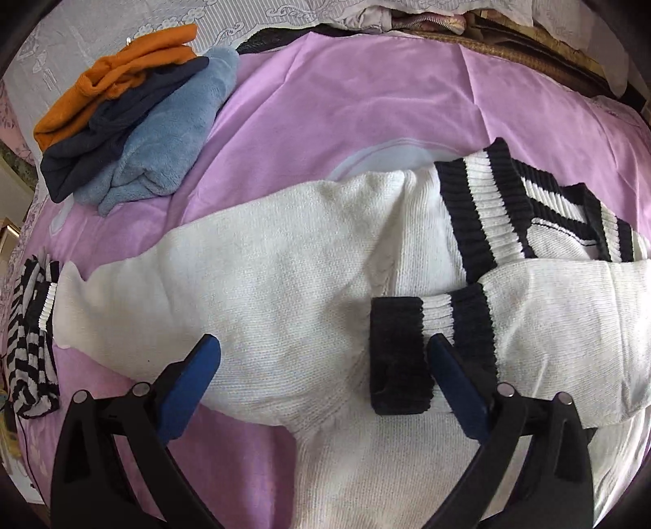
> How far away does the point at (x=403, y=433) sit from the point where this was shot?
93 millimeters
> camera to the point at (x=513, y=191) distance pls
127 millimeters
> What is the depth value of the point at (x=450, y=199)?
136 millimeters
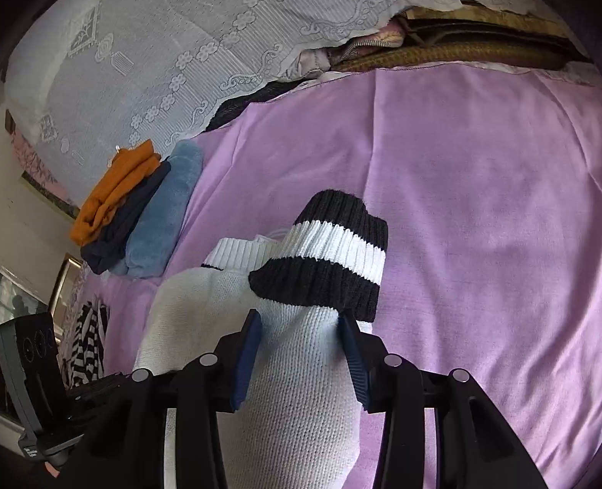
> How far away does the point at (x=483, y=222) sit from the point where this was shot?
142 millimeters
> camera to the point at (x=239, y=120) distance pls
378 millimeters
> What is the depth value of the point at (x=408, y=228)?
174 millimeters
